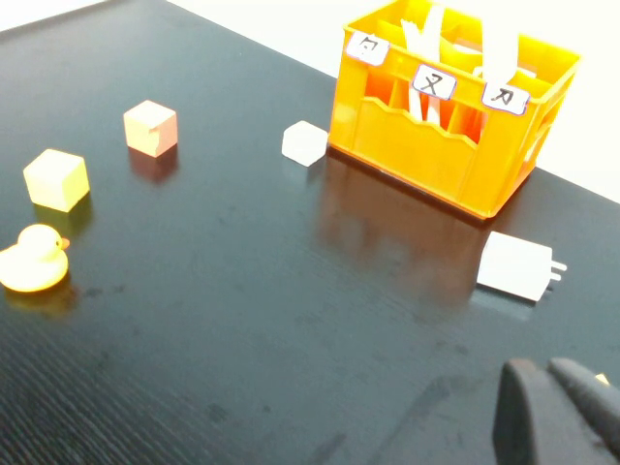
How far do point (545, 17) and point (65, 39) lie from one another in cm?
55.2

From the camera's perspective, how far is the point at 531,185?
2.069ft

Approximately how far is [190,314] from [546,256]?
300 mm

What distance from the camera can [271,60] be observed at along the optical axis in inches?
29.80

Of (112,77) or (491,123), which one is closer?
(491,123)

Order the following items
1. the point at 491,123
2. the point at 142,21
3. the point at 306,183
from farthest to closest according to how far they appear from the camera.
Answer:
the point at 142,21, the point at 306,183, the point at 491,123

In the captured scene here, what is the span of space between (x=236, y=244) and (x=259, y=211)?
0.05m

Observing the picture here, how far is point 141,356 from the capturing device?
0.41 m

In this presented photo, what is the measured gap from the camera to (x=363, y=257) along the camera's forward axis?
1.697ft

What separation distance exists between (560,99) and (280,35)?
0.40 metres

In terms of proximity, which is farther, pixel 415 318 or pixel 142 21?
pixel 142 21

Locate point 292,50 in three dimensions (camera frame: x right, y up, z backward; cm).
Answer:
(-2.2, 26.6, -80.7)

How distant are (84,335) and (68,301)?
35 millimetres

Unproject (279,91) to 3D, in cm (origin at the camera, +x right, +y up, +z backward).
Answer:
(-3.4, 18.4, -70.4)

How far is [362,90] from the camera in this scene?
0.57 metres

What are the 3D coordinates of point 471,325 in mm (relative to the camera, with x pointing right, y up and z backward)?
(132, -64, -476)

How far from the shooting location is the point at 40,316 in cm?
42.7

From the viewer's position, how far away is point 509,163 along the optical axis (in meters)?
0.53

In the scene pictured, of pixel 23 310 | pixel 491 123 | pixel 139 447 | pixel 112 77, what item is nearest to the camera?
pixel 139 447

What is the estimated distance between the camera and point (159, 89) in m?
0.67

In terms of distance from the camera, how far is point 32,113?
605 mm

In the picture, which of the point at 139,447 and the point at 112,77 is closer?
the point at 139,447

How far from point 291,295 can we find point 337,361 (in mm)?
70
